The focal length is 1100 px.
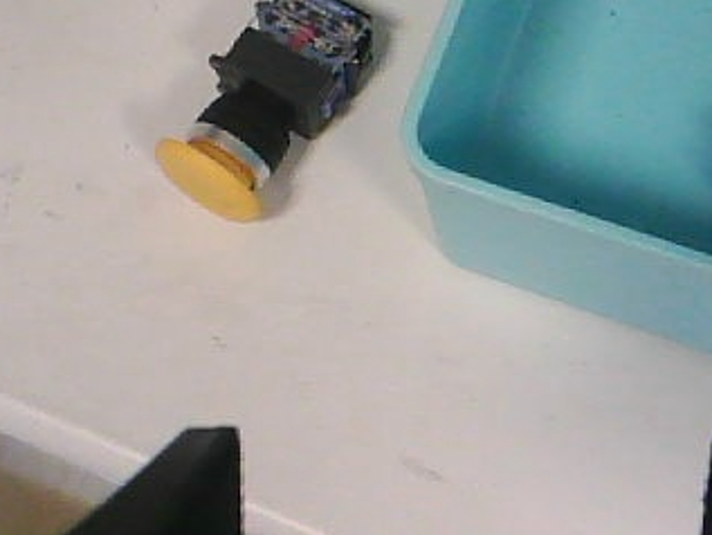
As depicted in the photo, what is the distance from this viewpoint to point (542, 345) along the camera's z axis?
1.179 feet

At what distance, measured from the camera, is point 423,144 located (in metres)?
0.284

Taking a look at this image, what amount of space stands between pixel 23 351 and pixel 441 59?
0.576 feet

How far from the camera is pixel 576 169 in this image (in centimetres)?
37.1

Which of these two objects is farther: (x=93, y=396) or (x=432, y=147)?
(x=93, y=396)

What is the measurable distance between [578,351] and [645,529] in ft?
0.195

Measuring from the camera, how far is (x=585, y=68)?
15.00 inches

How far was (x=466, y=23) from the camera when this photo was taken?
11.47 inches

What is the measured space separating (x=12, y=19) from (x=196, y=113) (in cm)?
7.4

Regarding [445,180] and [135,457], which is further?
[135,457]

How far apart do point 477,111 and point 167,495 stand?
286 mm

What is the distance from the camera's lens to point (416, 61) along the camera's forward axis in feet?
1.277

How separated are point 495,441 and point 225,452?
0.254m

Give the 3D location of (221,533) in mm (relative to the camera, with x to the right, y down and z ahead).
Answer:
(-12, 25, 105)

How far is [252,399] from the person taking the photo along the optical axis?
0.361 meters

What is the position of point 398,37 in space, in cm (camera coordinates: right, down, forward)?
(1.5, -8.2, 39.2)

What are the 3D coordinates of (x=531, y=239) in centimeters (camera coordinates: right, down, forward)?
(4.7, -0.7, 29.3)

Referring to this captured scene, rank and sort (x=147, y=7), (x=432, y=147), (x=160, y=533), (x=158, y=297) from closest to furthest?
1. (x=160, y=533)
2. (x=432, y=147)
3. (x=158, y=297)
4. (x=147, y=7)

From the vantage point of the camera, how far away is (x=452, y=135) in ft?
1.096

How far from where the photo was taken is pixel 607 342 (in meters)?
0.358

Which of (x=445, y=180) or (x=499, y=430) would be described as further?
(x=499, y=430)

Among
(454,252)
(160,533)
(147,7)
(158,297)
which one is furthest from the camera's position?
(147,7)

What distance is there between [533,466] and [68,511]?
0.907 meters
